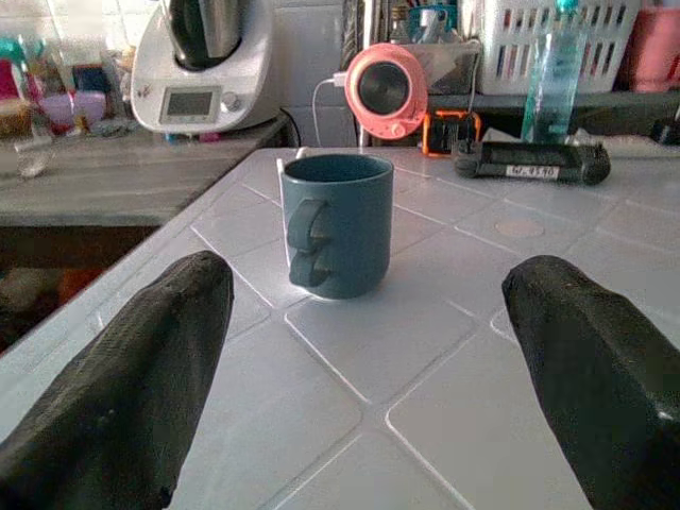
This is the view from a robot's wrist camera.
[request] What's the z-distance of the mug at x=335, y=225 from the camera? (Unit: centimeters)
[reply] I'd say 26.4cm.
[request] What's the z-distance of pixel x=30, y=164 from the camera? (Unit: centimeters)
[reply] I'd say 72.5cm.
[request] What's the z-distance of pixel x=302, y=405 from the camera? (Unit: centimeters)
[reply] I'd say 21.8cm.
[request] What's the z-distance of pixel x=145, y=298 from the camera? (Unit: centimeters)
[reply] I'd say 7.3cm.
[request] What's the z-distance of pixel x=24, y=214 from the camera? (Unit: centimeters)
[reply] I'd say 51.4cm.
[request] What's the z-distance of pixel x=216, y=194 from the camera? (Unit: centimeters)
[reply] I'd say 54.0cm.
